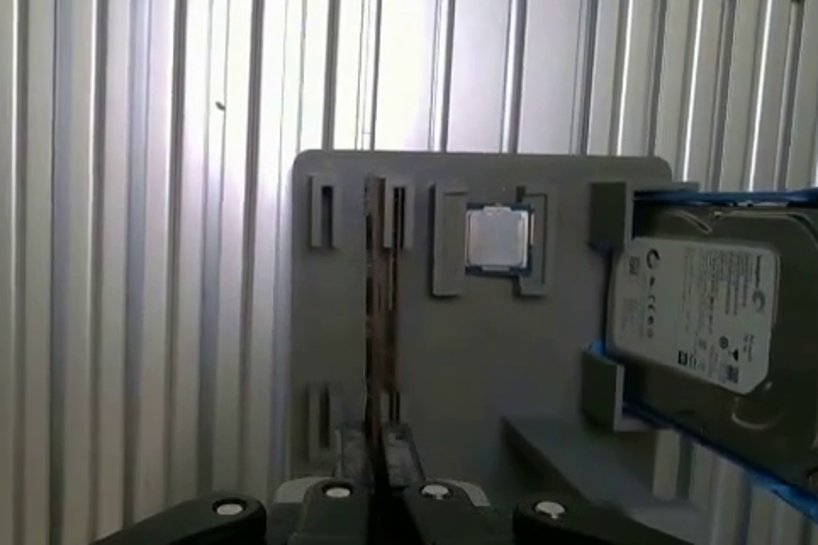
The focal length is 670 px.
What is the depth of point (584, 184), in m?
0.35
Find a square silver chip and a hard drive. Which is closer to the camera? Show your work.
Square silver chip: at (499, 230), depth ~ 34.4 cm
Hard drive: at (733, 323), depth ~ 26.0 cm
Comparison: 26.0 < 34.4
Closer: hard drive
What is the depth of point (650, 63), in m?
0.36
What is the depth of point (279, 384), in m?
0.36
